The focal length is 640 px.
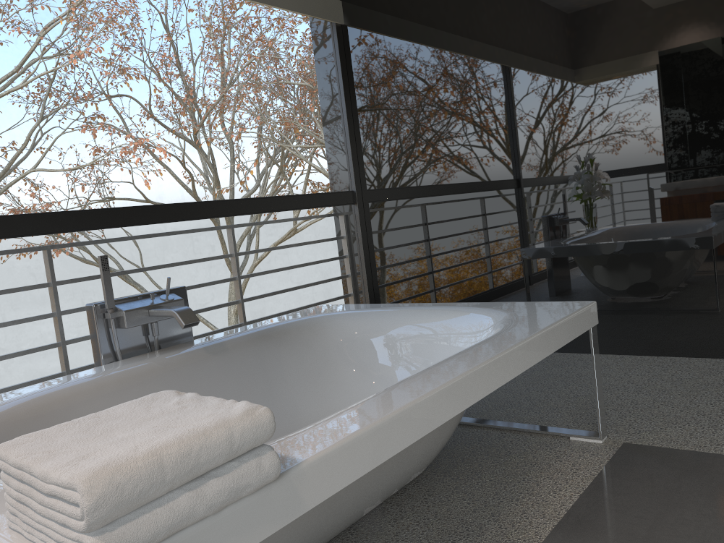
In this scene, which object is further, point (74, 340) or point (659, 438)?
point (74, 340)

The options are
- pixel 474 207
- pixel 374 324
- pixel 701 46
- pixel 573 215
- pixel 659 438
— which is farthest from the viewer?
pixel 474 207

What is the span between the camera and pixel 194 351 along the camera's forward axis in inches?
92.2

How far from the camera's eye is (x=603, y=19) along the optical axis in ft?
10.7

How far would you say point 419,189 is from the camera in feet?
13.3

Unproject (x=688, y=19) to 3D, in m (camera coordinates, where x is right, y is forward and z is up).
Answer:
(1.55, 3.03, 1.19)

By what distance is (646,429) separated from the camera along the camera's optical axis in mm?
2375

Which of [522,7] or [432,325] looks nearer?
[432,325]

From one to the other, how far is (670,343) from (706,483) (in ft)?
4.95

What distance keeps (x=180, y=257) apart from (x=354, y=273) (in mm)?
4005

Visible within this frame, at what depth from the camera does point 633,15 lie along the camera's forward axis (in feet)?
10.4

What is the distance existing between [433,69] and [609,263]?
155 centimetres

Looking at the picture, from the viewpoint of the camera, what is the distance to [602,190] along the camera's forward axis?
11.1 feet

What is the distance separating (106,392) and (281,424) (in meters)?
0.68

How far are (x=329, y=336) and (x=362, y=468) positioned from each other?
1502mm

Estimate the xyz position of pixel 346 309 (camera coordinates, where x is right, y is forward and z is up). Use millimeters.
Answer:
(-68, 2861, -167)

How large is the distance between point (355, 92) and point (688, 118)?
80.7 inches

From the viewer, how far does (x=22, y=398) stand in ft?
6.13

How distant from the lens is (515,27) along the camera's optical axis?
354 centimetres

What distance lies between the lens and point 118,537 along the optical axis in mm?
811

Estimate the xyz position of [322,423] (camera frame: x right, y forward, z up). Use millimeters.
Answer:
(-80, 1298, -306)

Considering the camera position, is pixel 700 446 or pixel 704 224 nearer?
pixel 700 446

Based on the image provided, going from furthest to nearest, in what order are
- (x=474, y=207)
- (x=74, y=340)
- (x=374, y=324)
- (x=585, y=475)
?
(x=74, y=340) > (x=474, y=207) > (x=374, y=324) > (x=585, y=475)
